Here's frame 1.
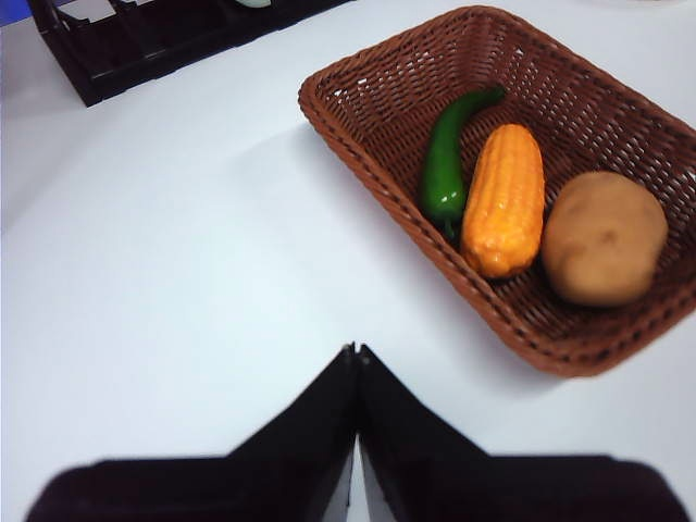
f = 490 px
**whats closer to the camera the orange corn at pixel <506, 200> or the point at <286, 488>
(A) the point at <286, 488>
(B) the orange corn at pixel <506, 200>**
A

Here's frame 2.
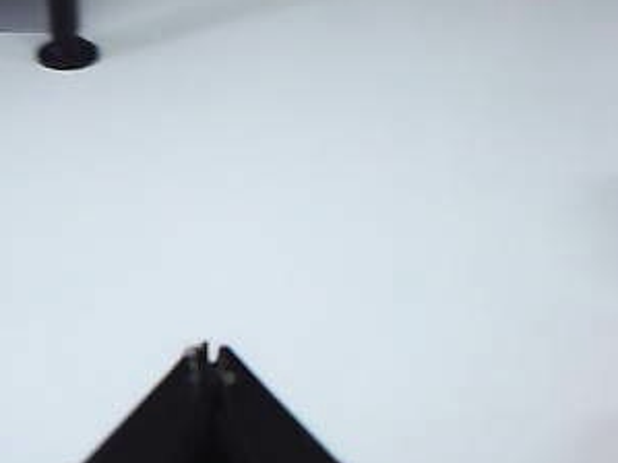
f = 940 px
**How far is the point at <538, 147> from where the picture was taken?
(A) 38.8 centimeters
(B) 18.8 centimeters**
A

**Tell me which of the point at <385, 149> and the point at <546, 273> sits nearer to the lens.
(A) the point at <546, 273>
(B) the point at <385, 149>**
A

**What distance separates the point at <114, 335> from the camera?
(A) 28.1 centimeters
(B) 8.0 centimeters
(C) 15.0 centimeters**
A

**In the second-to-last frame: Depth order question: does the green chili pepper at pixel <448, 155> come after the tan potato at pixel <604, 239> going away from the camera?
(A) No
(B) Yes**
B

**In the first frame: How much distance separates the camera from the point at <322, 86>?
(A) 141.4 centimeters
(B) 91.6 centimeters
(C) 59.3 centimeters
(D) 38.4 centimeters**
D

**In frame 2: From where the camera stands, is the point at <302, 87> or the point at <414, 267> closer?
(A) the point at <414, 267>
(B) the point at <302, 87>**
A

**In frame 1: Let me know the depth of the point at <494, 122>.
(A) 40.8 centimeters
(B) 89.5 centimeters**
A

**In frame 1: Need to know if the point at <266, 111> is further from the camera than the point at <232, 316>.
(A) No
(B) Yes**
B

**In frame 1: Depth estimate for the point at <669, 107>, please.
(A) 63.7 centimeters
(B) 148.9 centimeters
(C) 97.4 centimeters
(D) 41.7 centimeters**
D

